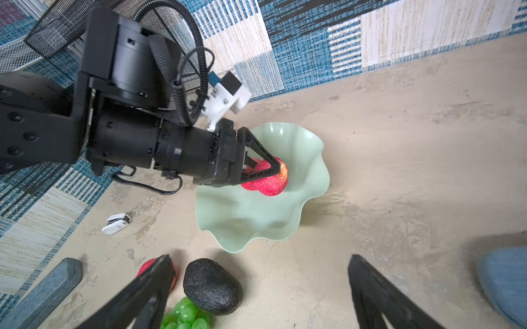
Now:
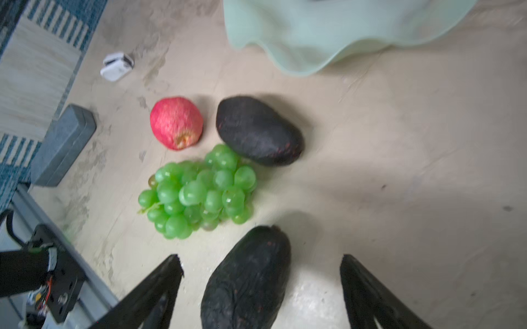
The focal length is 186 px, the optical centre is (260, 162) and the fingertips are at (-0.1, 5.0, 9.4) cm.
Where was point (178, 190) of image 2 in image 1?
out of view
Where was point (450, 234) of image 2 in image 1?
out of view
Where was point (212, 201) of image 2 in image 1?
out of view
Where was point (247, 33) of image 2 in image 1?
[207, 220]
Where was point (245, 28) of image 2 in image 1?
[207, 215]
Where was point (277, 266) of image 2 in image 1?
out of view
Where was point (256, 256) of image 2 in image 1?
out of view
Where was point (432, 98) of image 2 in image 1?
[314, 256]
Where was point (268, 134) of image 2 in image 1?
[215, 292]
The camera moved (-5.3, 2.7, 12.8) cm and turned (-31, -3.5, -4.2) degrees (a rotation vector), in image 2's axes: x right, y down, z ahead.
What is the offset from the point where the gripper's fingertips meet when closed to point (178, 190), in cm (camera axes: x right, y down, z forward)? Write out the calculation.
Match in image 1: out of view, so can't triangulate
Depth by eye ≈ 17.1 cm
Right of the camera = (x - centre x) · depth / focal length = (178 - 260) · 17.1 / 186 = -7.5 cm
Down from the camera = (y - centre y) · depth / focal length = (190 - 162) · 17.1 / 186 = 2.6 cm
Offset = (right, down, depth) - fingertips = (-7.5, 2.6, 17.1) - (-0.1, 5.0, 9.4) = (-7.4, -2.4, 7.7) cm
Is that point where the fingertips would close? no
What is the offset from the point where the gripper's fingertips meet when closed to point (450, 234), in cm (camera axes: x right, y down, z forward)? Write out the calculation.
Match in image 1: out of view, so can't triangulate
Depth by eye ≈ 12.7 cm
Right of the camera ≈ 13.1 cm
Down from the camera ≈ 4.7 cm
Offset = (right, down, depth) - fingertips = (13.1, 4.7, 12.7) - (-0.1, 5.0, 9.4) = (13.2, -0.3, 3.3) cm
Is that point where the fingertips would close? no
